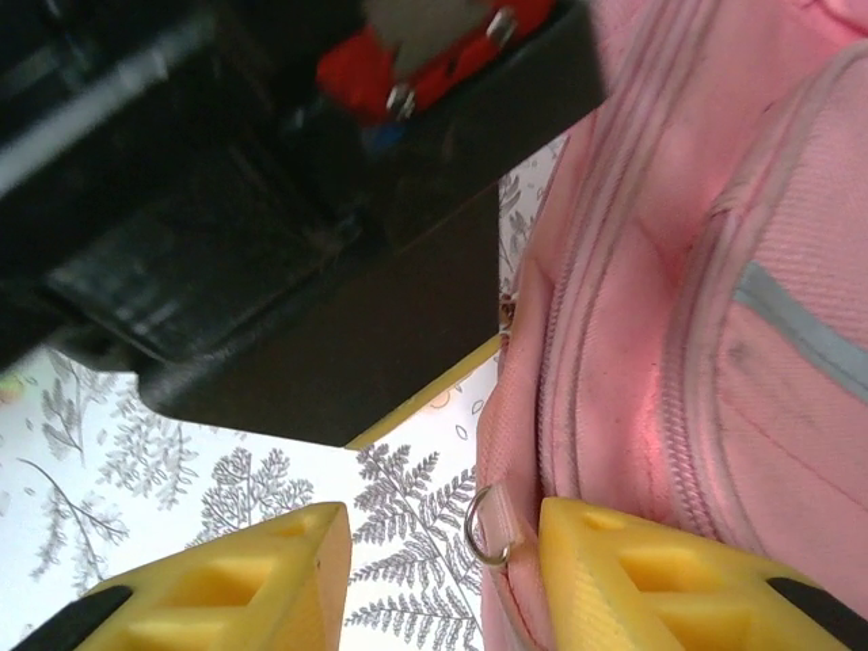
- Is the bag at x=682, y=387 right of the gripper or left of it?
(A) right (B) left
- A
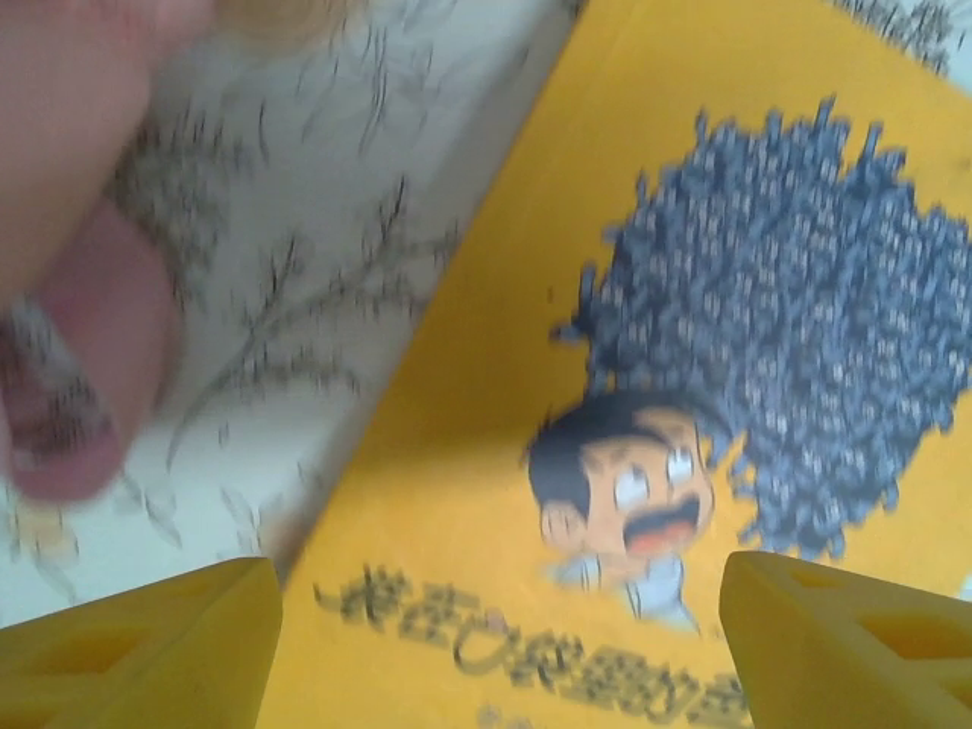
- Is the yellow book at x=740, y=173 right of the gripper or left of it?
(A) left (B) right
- B
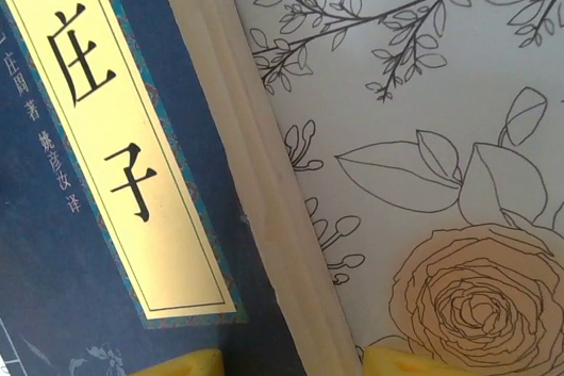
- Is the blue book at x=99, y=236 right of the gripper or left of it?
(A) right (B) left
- B
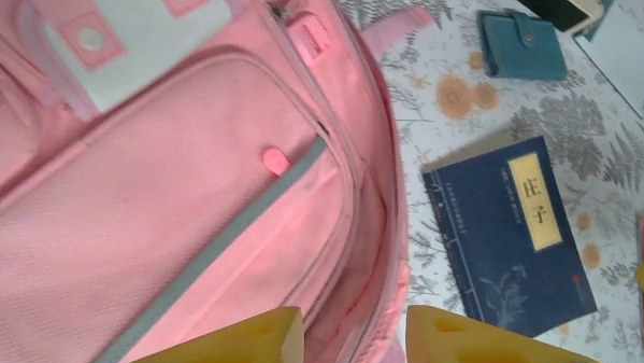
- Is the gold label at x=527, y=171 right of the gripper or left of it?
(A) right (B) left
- A
